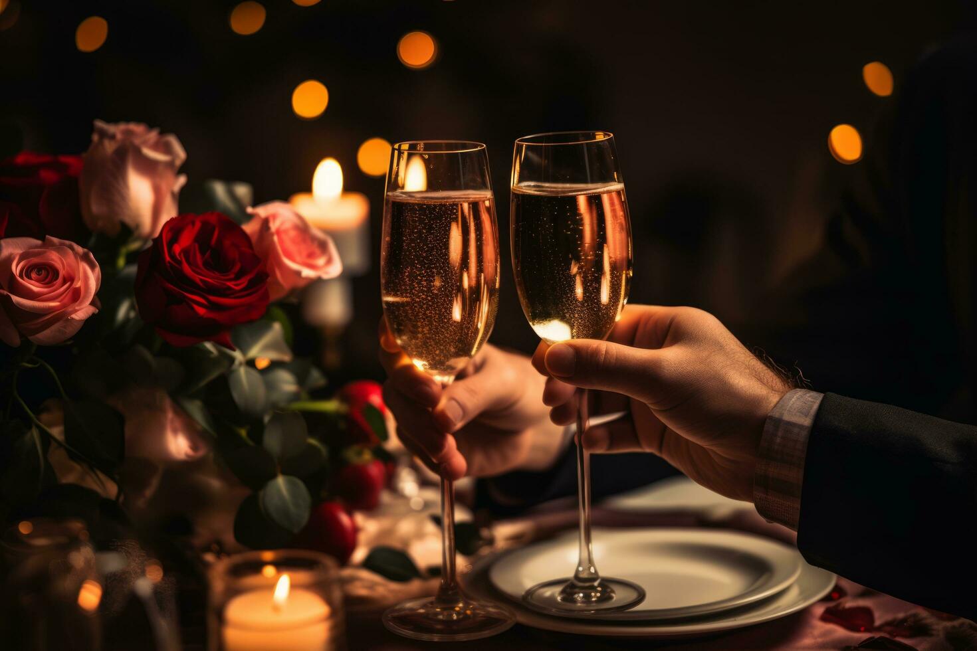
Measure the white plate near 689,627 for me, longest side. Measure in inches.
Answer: 6.6 inches, roughly.
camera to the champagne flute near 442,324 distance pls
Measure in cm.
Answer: It's 74.8 centimeters away.
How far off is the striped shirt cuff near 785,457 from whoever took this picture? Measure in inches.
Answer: Roughly 28.7 inches from the viewpoint.
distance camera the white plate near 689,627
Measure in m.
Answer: Roughly 0.691 meters.
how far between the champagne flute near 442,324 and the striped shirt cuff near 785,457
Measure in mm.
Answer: roughly 177 millimeters
